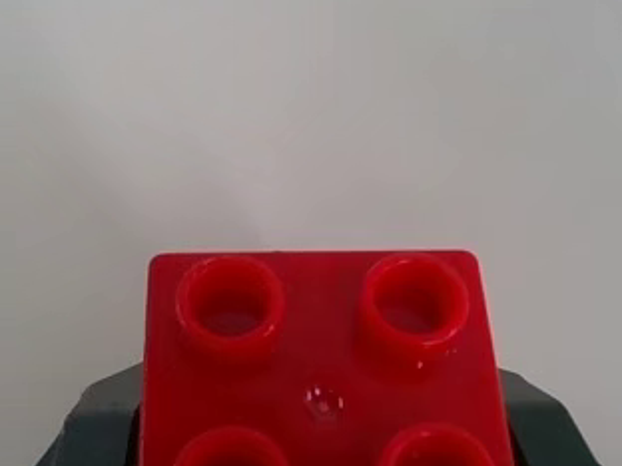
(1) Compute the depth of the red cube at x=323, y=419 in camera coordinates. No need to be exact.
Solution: approx. 7 centimeters
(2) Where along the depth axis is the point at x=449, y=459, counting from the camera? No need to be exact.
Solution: approx. 7 centimeters
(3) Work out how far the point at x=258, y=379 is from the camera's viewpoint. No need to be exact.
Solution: approx. 7 centimeters
